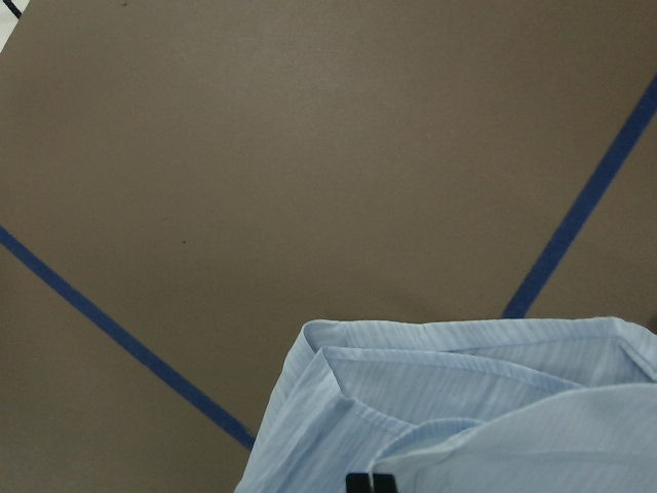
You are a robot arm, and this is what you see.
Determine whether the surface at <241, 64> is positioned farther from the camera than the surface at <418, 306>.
yes

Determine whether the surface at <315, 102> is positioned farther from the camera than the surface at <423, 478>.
yes

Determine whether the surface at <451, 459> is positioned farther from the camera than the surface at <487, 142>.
no

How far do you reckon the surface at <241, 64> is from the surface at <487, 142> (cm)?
16.1 cm

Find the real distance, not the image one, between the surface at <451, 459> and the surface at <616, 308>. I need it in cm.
11.0 cm

